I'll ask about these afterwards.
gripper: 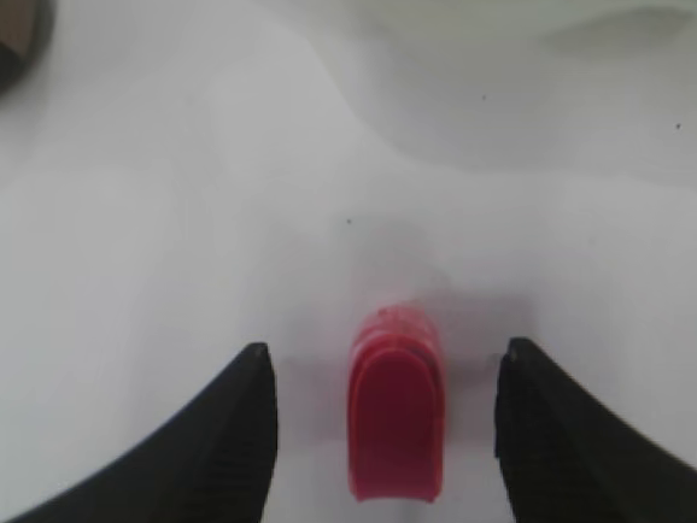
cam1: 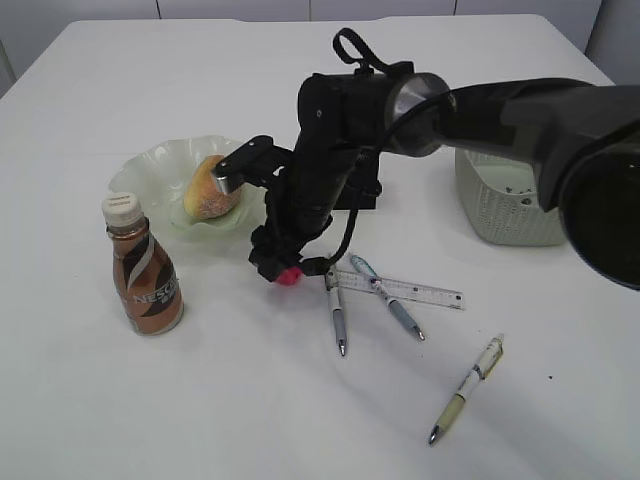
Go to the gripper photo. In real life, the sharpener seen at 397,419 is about 42 millimeters long.
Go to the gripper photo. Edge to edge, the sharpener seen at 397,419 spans 19 millimeters.
